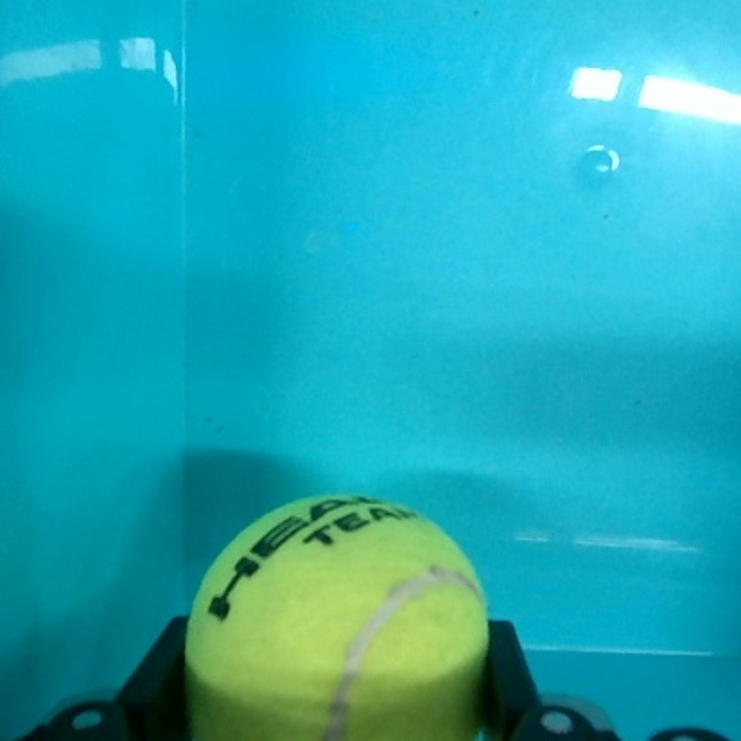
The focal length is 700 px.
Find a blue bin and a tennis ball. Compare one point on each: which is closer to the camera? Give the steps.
Blue bin: pixel (569, 262), depth ≈ 19.5 cm
Tennis ball: pixel (338, 645), depth ≈ 12.1 cm
Compare the depths: 12.1 < 19.5
Closer: tennis ball
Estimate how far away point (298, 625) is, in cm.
12.4
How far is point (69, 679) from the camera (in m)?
0.142
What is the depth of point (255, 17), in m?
0.174
